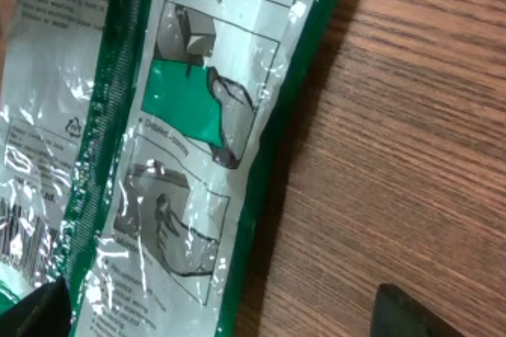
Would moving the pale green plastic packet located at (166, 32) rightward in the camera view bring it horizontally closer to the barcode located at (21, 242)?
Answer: no
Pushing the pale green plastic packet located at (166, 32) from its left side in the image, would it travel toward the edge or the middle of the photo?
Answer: the middle
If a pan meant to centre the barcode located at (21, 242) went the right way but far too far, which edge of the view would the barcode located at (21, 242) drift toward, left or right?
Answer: right
